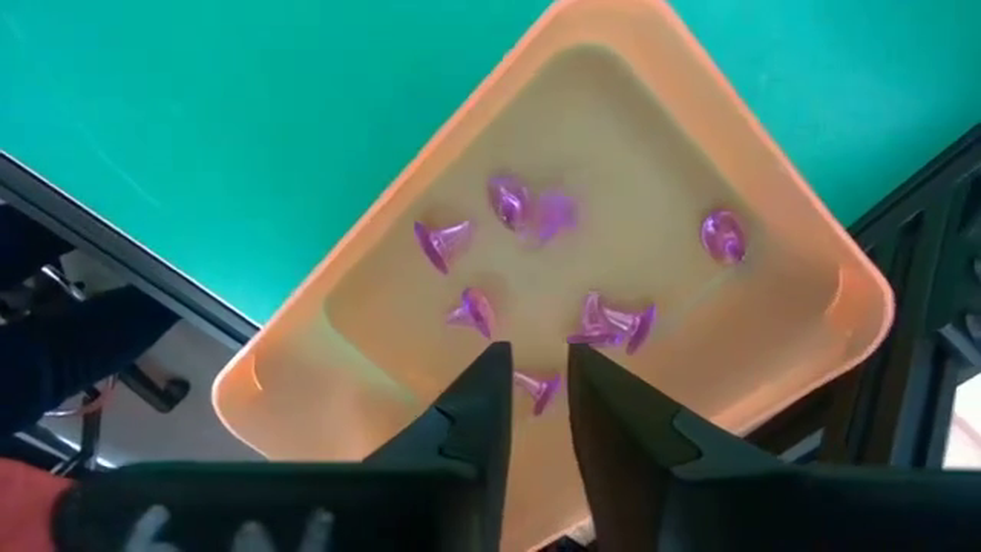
Input: alignment move for the orange bin located at x=797, y=262?
Options: 10 cm left, 0 cm up | 10 cm right, 0 cm up
Output: 10 cm right, 0 cm up
Input: would 3 cm of forward travel leave the gripper short of the orange bin located at x=797, y=262
Options: No | Yes
Output: Yes
